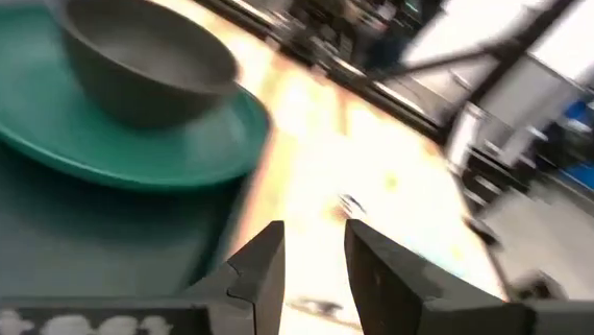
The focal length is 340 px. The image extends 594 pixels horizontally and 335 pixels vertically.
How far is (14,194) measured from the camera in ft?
0.696

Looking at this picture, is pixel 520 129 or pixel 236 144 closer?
pixel 236 144

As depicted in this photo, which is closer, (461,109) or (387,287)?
(387,287)

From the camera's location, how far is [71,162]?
202 millimetres

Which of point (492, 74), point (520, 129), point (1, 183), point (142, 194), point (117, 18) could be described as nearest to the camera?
point (1, 183)

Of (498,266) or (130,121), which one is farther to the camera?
(498,266)

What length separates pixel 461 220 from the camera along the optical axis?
528mm

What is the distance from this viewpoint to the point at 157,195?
0.882 feet

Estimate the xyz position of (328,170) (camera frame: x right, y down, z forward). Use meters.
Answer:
(0.041, 0.004, 0.440)

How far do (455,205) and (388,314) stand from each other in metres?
0.549

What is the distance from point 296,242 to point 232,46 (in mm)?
403

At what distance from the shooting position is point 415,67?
717mm

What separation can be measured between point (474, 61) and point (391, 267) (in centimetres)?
72.5

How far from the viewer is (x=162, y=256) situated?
0.764ft

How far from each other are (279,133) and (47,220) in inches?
11.26

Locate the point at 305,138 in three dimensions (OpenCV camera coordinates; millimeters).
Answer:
(12, -40, 471)

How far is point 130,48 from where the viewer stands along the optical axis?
32.0 centimetres

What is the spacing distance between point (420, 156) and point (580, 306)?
65.2 centimetres

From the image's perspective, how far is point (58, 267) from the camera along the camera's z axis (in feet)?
0.636

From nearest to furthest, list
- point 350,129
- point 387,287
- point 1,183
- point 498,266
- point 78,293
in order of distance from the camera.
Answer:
1. point 387,287
2. point 78,293
3. point 1,183
4. point 498,266
5. point 350,129

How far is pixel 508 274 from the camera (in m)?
0.472

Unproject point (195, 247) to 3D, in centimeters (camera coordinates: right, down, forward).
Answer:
(-7.7, 6.1, 25.1)

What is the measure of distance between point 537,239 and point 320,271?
2910 mm
